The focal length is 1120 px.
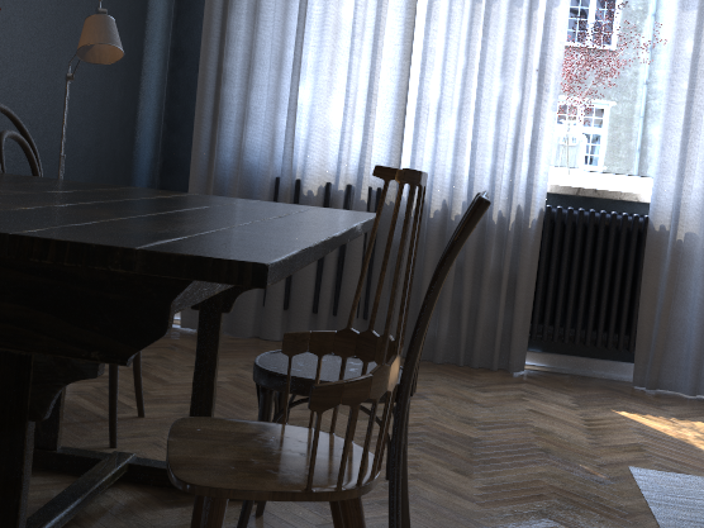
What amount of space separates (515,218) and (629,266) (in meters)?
0.52

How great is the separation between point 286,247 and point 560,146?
3.66 m

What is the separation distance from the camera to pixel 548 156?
4925mm

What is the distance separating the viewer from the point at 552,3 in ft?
15.8

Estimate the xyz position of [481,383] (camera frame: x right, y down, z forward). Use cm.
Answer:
(53, 49, 466)

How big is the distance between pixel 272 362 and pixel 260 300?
270 centimetres

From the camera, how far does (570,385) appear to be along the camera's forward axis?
483cm

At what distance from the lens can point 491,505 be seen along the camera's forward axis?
2.96 m

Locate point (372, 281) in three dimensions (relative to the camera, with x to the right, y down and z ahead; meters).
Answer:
(0.09, 0.08, 5.04)

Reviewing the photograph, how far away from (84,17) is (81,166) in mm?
566

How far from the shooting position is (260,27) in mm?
5023

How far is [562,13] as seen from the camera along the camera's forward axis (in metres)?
4.85

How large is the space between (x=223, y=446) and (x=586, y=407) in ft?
9.32

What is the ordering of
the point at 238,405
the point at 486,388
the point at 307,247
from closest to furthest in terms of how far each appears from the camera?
the point at 307,247
the point at 238,405
the point at 486,388

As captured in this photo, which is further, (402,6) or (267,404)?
(402,6)

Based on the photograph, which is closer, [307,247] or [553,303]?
[307,247]

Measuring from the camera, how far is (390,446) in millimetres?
2352

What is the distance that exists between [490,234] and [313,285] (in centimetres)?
82

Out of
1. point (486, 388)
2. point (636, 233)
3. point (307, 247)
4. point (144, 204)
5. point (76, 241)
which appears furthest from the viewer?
point (636, 233)

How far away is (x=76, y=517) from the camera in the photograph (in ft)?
8.18

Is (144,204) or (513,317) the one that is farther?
(513,317)

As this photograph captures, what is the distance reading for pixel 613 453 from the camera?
3694mm

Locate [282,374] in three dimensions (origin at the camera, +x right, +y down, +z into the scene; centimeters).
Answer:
(-14, 23, 232)
